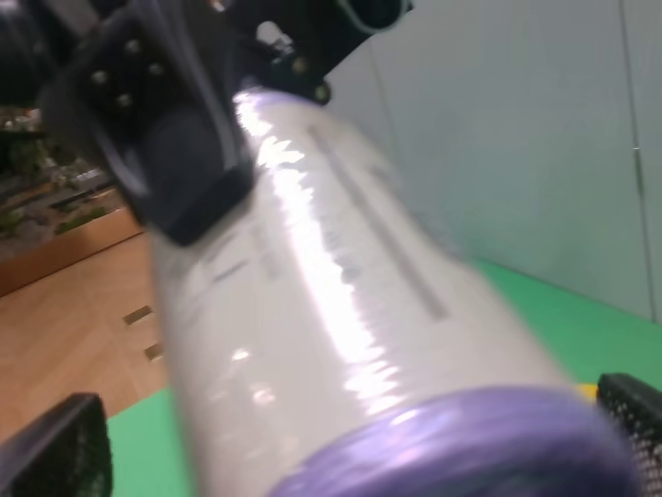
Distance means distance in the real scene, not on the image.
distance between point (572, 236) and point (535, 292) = 0.1 m
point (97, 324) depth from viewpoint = 3.4 m
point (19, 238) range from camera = 4.1 m
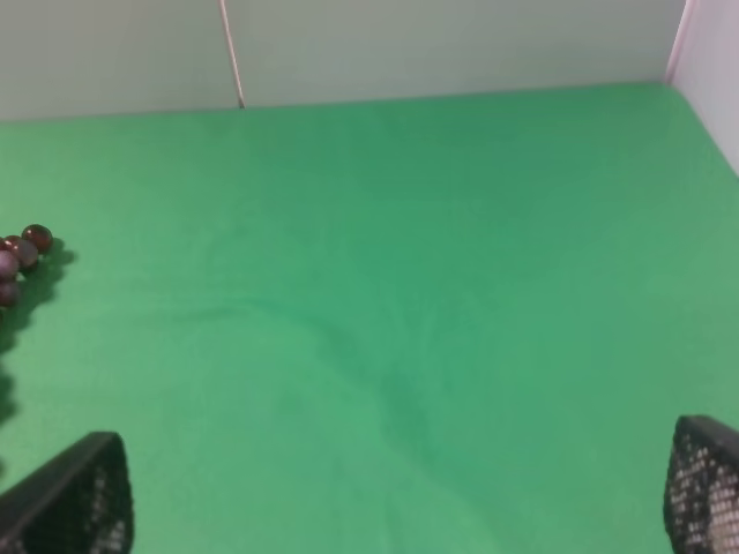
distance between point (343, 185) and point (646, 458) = 0.3 m
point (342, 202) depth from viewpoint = 0.6 m
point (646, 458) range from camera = 0.4 m
